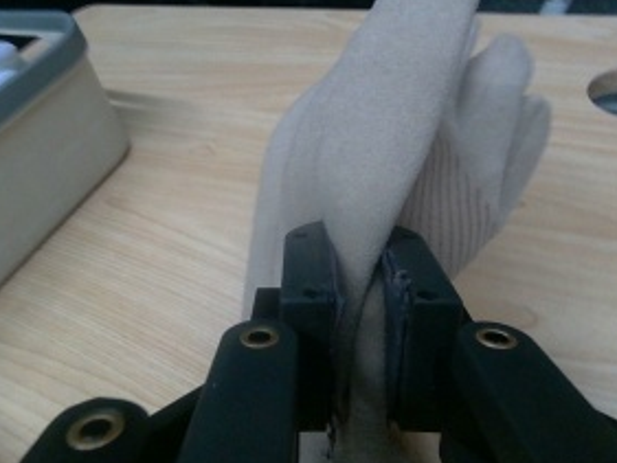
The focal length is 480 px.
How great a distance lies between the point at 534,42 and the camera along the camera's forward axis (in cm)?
32.5

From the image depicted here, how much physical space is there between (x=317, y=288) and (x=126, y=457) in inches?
1.53

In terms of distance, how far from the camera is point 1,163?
0.250m

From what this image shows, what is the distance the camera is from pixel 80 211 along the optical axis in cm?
30.2

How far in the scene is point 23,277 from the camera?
273mm

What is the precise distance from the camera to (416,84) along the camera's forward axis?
103 millimetres

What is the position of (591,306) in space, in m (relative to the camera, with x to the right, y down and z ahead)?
(0.117, 0.031, 0.197)

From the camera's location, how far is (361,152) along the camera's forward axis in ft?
0.350

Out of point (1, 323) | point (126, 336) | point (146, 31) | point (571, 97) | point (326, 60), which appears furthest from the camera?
point (146, 31)

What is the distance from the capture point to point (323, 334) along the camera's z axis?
77 mm

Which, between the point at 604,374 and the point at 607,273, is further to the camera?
the point at 607,273

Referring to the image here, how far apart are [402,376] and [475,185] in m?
0.079

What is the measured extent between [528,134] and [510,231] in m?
0.077

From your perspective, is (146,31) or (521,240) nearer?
(521,240)

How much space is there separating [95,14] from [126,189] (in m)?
0.315

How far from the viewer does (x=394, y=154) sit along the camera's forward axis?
10.1 cm

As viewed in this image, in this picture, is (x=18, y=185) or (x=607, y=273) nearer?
(x=607, y=273)

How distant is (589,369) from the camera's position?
0.591 feet

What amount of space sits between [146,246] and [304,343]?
214mm

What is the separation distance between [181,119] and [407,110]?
0.277m

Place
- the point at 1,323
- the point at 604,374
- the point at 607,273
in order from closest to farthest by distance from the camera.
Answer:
1. the point at 604,374
2. the point at 607,273
3. the point at 1,323

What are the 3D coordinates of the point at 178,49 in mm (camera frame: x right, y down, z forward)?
(-115, -161, 424)

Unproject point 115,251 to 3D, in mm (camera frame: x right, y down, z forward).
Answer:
(-112, 12, 273)
